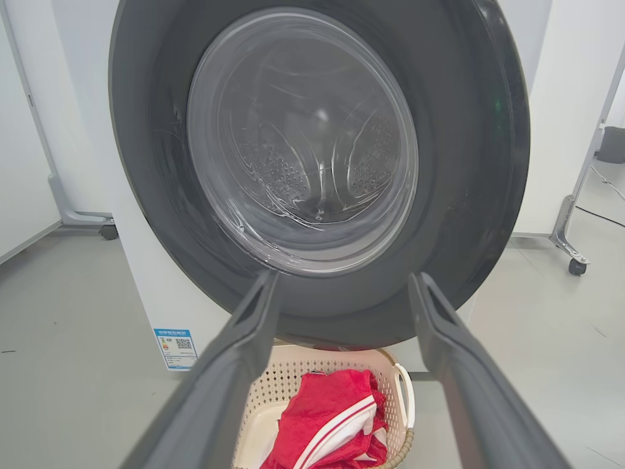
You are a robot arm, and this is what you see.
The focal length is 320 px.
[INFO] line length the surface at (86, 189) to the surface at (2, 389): 66.4 cm
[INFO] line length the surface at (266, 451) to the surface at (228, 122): 48.9 cm
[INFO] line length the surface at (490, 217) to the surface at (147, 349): 72.9 cm
